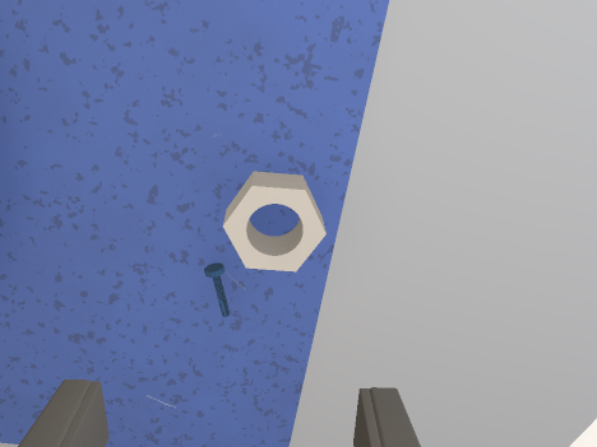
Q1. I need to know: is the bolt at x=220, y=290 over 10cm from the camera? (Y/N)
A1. Y

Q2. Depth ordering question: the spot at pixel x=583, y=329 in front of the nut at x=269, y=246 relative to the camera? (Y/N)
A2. N

